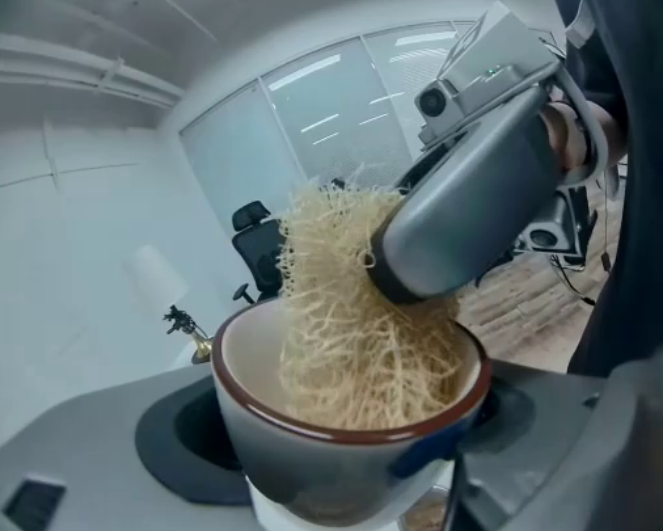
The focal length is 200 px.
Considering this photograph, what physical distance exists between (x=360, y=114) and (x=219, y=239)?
211.7cm

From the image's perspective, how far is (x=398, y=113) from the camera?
1.607m

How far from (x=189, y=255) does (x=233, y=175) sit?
987mm

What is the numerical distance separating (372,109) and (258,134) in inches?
46.77

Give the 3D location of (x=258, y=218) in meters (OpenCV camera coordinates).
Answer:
(-0.655, -0.421, 1.699)

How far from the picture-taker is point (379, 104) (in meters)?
1.586

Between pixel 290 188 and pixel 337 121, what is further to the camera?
pixel 290 188

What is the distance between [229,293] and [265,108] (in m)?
2.126

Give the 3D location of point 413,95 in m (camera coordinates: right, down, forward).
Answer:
(0.807, -1.721, 1.508)

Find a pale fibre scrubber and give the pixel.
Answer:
[351, 327]

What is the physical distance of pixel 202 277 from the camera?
6.479 ft

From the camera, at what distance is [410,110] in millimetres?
1583

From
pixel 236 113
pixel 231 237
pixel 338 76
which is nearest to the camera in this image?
pixel 338 76

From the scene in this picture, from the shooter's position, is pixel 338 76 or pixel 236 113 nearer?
pixel 338 76

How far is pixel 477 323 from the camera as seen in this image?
1204 mm

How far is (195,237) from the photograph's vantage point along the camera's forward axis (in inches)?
78.67

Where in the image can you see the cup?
(341, 450)

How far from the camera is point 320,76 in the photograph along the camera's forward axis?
149.6 cm

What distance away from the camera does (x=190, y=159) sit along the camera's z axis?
1.854 m
